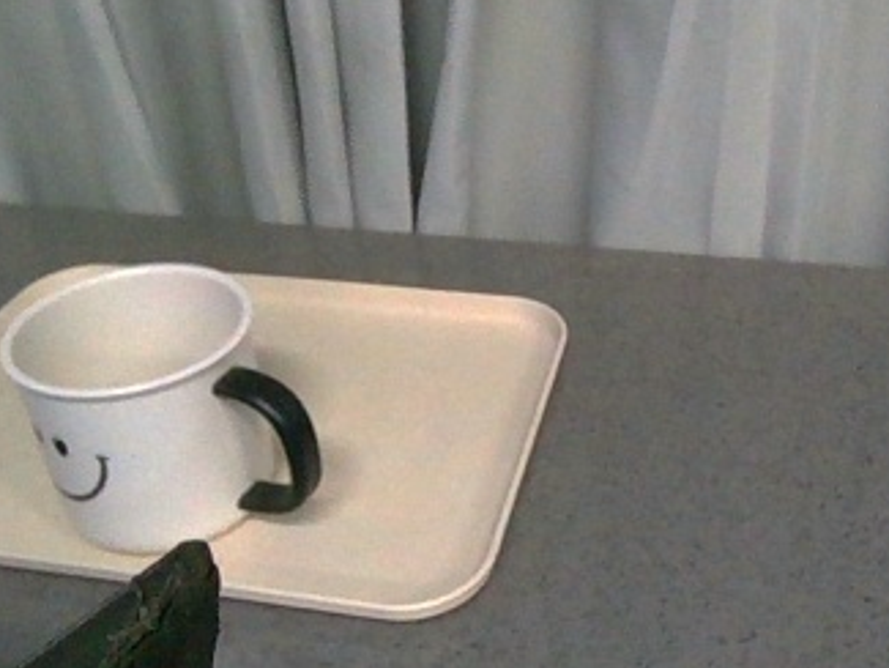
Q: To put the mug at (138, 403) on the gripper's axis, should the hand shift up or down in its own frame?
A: down
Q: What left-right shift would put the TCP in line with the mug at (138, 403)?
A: left: 6.7 in
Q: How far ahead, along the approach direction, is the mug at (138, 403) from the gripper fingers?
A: 10.0 in
